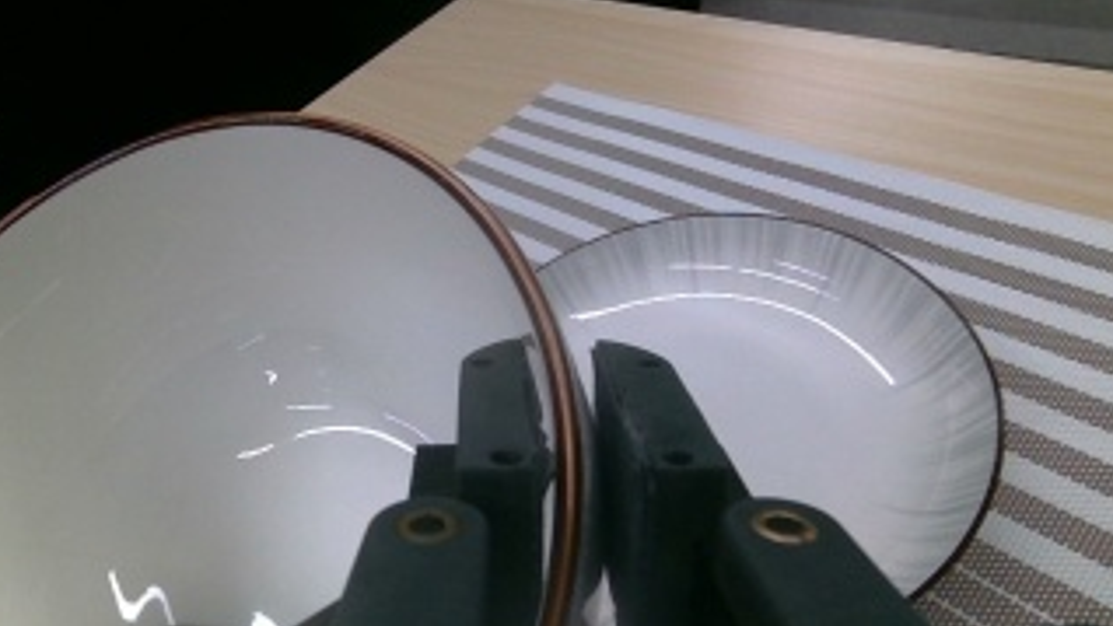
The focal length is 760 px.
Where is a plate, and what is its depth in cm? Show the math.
Pixel: (824, 354)
Edge pixels: (606, 239), (993, 484)
Size in the image = sqrt((993 - 606)^2 + (484 - 239)^2) = 458 px
Real size ≈ 16.4 cm
Depth = focal length * real size / size in the image = 760 * 16.4 / 458 = 27.2 cm
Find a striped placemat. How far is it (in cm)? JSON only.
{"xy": [1093, 299], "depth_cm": 26.9}
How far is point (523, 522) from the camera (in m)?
0.078
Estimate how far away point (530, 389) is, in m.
0.093
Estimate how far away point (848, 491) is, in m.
0.241
